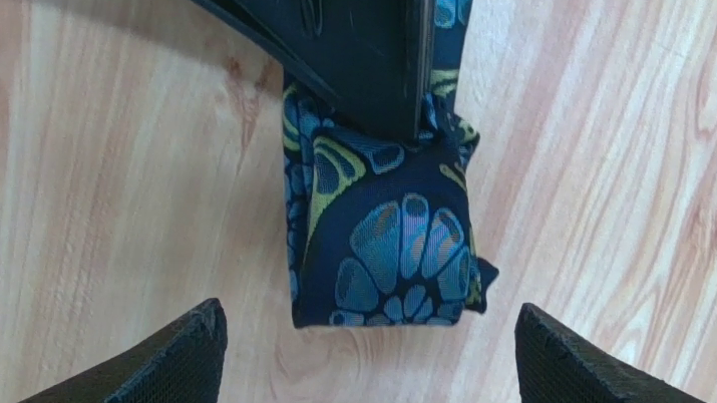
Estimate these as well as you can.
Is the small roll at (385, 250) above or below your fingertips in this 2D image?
Above.
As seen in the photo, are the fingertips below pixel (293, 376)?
No.
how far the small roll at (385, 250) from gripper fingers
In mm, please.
18 millimeters.
